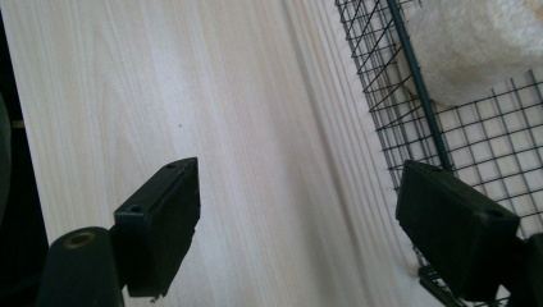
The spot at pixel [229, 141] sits 19.4 cm from the camera.
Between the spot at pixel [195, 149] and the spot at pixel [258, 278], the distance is 9.8 cm.
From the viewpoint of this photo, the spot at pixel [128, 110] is 20.1 cm away.
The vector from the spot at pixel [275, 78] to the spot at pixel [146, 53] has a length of 9.7 cm.
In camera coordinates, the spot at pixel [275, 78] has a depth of 19.5 cm.
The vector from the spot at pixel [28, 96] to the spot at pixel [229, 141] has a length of 15.8 cm.
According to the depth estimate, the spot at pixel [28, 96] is 20.8 cm from the camera.
